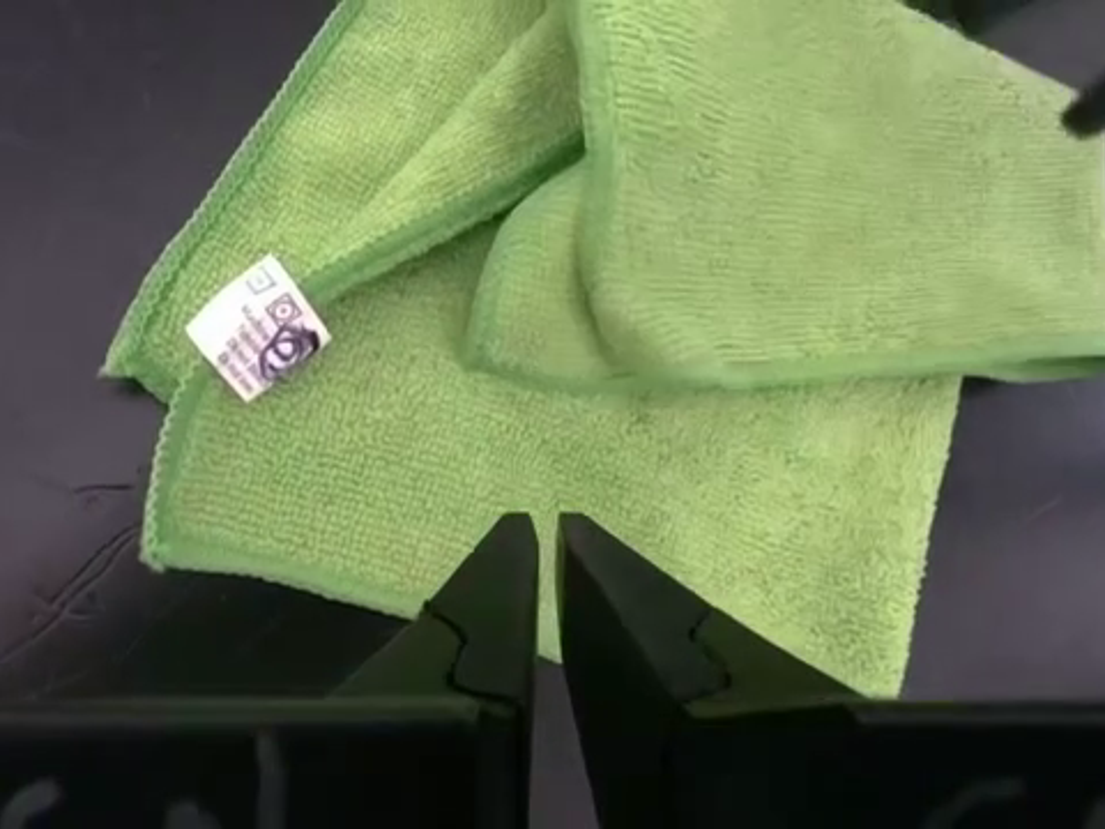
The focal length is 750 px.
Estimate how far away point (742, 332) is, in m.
0.168
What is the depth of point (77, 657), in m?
0.138
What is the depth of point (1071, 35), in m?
0.257
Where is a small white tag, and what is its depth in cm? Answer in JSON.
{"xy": [256, 330], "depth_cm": 14.1}
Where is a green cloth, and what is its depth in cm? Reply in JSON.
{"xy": [661, 353], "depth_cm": 16.1}
